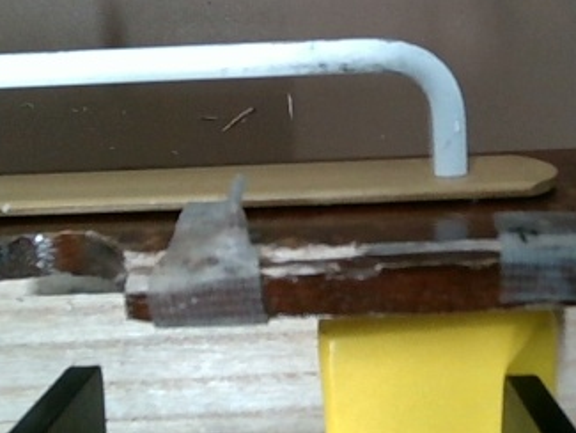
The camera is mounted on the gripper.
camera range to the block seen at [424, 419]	0.15 m.
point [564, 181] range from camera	0.15 m.
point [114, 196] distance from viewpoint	0.15 m.
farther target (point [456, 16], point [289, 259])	Point [456, 16].
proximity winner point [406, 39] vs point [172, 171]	Point [172, 171].
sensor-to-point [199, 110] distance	0.31 m.
